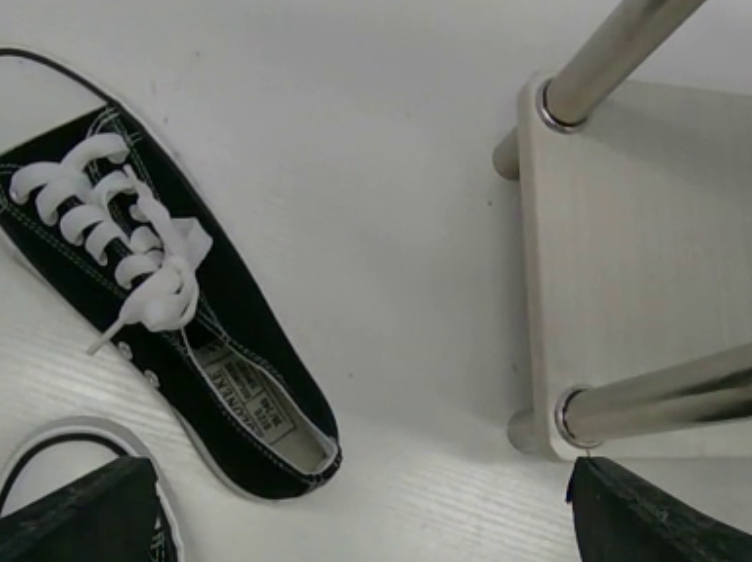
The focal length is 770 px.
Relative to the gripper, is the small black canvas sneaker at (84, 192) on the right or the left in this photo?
Left
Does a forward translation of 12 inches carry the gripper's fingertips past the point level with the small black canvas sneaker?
Yes
